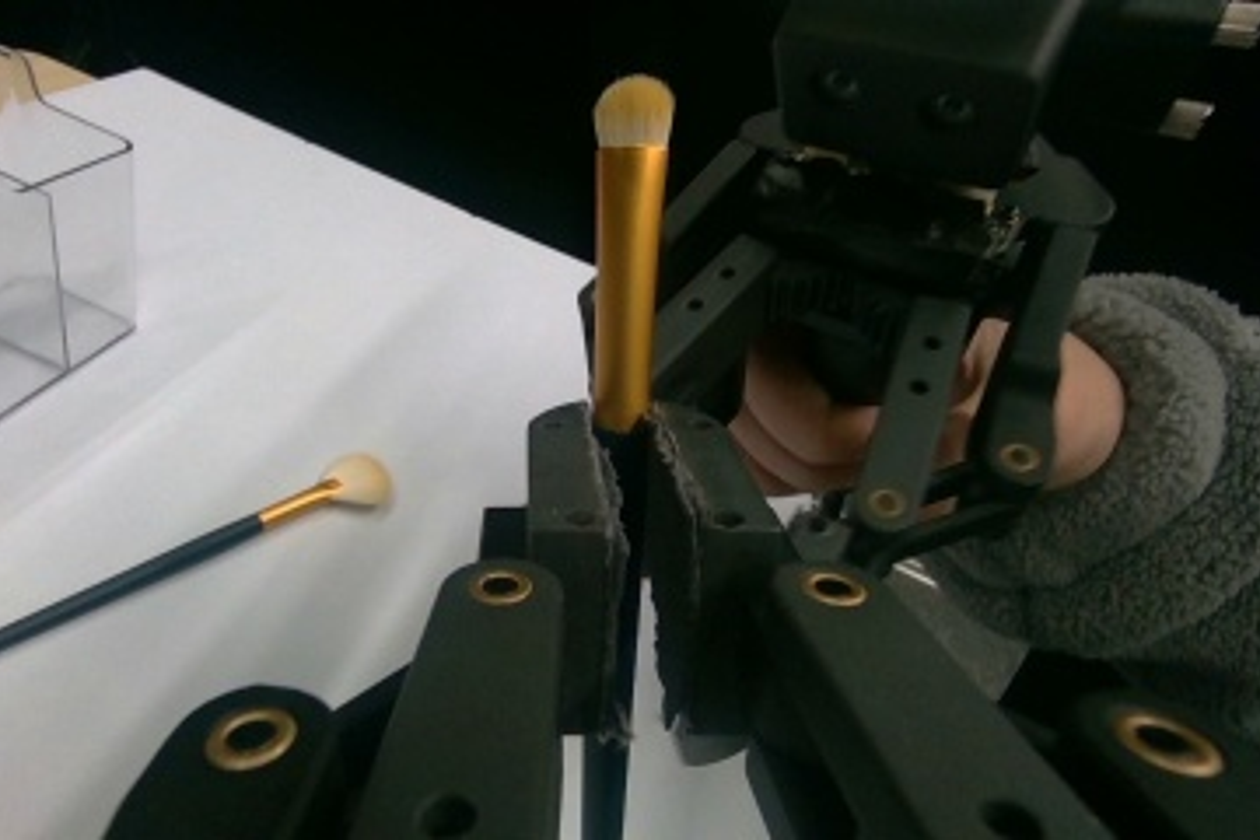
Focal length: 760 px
Please estimate how far the gold-ferruled brush located at [631, 110] lies from the paintbrush located at [355, 481]. Approximately 24.8 cm
What is the distance between the camera and the gold-ferruled brush located at [631, 110]? Approximately 8.0 cm
What does the gold-ferruled brush located at [631, 110] measure lengthwise? Approximately 3.9 cm
